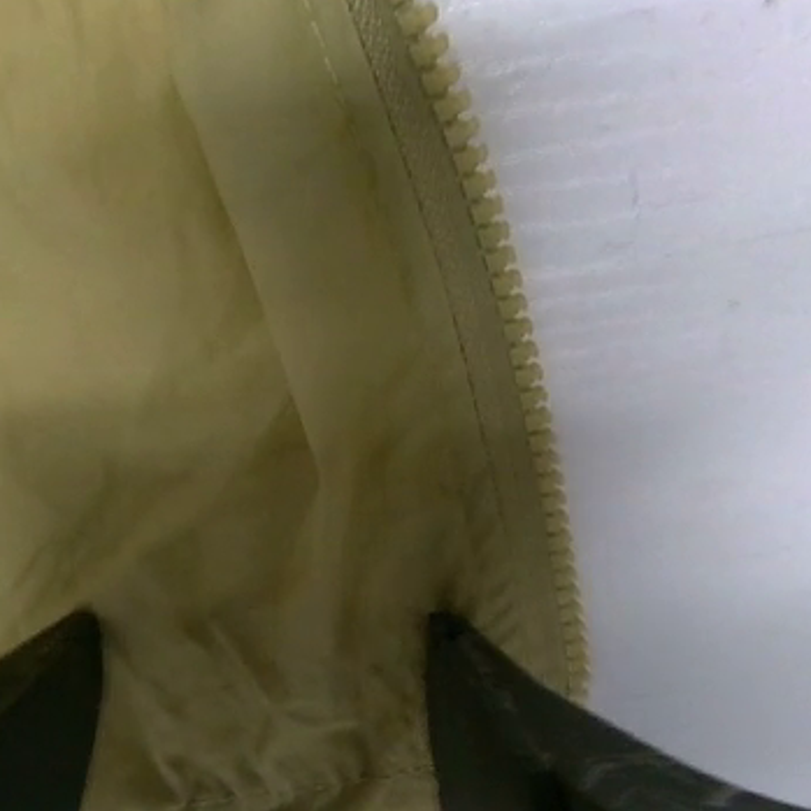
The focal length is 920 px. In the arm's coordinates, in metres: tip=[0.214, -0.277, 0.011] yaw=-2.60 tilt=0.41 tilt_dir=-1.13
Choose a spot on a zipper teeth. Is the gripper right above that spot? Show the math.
Zipper teeth: at (451, 82)
Going straight down, the gripper lands at: (258, 634)
Error right in the image: about 0.026 m
Error up in the image: about 0.081 m
Image right, in the arm's axes = (cos(yaw), sin(yaw)) = (cos(-2.60), sin(-2.60)) = (-0.857, -0.516)
Image up, in the arm's axes = (-sin(yaw), cos(yaw)) = (0.516, -0.857)
Move = error right * image right + error up * image up = 0.026 * (-0.857, -0.516) + 0.081 * (0.516, -0.857) = (0.020, -0.083) m
Goal = tip + move = (0.214, -0.277) + (0.020, -0.083) = (0.234, -0.360) m
Distance to move = sqrt(0.020^2 + (-0.083)^2) = 0.085 m
Lined up (within 0.02 m)? 0.085 >= 0.02, so no
